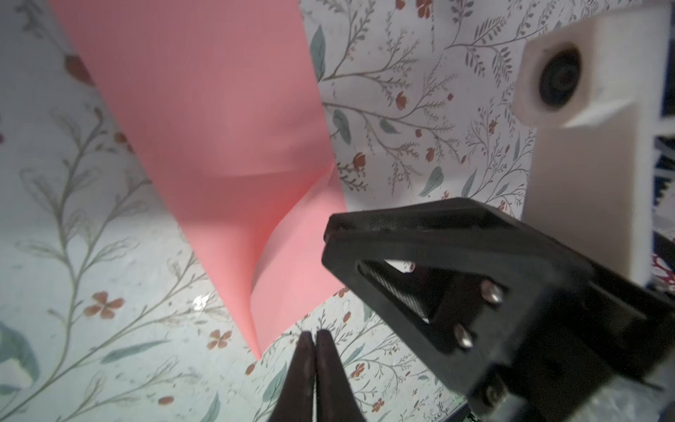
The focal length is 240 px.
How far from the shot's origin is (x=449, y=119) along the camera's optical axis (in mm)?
206

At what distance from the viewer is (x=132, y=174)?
106 mm

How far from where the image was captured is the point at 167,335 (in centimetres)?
13.1

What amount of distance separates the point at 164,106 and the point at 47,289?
90mm

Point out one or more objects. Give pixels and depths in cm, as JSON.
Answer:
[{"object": "sheet", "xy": [226, 146], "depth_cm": 12.3}]

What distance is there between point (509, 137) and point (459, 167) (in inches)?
3.70

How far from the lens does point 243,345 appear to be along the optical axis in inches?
6.19

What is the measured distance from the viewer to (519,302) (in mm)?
82

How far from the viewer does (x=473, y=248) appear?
8.5 cm

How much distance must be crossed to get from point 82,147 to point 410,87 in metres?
0.19

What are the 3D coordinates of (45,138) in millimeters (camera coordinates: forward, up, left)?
(90, 26, 105)

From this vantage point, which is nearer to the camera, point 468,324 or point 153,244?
point 468,324

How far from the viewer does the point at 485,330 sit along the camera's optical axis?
0.09 meters

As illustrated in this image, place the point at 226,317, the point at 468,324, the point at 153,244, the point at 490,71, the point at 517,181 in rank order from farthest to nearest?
1. the point at 517,181
2. the point at 490,71
3. the point at 226,317
4. the point at 153,244
5. the point at 468,324

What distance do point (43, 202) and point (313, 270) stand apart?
139 millimetres

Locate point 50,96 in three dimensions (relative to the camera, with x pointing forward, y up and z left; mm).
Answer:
(88, 40, 100)

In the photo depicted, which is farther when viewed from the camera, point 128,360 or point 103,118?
point 128,360

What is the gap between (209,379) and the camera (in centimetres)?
15.1
